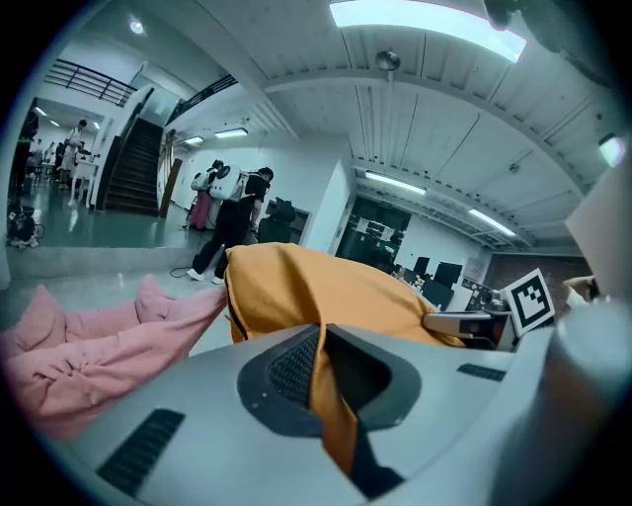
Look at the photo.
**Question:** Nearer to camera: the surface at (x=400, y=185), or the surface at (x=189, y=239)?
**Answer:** the surface at (x=189, y=239)

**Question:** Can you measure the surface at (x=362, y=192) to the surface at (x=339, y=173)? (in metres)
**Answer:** approx. 1.7 m

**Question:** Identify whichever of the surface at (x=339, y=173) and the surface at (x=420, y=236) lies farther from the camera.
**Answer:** the surface at (x=420, y=236)

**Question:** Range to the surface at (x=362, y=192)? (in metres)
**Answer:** approx. 4.0 m

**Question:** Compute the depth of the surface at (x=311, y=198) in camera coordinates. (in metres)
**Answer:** approx. 2.4 m

